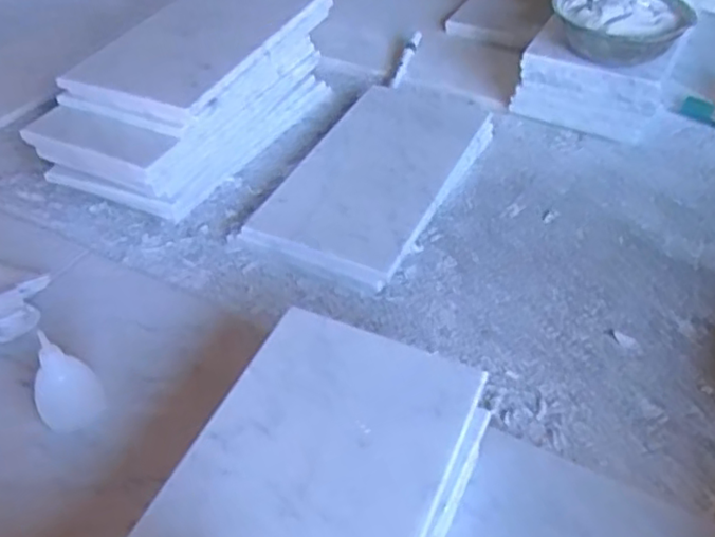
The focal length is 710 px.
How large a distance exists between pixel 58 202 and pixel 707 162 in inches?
28.73

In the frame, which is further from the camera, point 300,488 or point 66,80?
point 66,80

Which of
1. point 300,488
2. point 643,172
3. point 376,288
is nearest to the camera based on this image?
point 300,488

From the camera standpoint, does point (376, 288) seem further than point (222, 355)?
Yes

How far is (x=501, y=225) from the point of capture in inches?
28.67

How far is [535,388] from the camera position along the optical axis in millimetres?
574

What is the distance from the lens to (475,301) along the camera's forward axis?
2.133 ft

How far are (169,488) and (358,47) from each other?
789 millimetres

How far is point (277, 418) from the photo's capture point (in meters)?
0.457

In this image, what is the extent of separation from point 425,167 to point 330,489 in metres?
0.405

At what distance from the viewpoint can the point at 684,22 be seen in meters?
0.785

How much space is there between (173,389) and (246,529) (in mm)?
185

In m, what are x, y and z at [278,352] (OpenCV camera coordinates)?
(-0.055, 0.059, 0.498)

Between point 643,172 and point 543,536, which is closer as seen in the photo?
point 543,536

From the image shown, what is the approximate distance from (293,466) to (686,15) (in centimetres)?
67.8

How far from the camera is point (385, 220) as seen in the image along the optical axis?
0.689m

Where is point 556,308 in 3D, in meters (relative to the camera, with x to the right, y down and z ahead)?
(0.180, 0.036, 0.640)

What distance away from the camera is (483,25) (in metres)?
1.043

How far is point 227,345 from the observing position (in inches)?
23.04

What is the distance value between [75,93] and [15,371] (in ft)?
0.981

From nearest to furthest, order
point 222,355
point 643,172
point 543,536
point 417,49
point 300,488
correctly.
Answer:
1. point 300,488
2. point 543,536
3. point 222,355
4. point 643,172
5. point 417,49

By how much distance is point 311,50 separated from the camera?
84.7cm

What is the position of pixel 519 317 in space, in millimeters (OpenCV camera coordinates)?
(145, 44, 633)
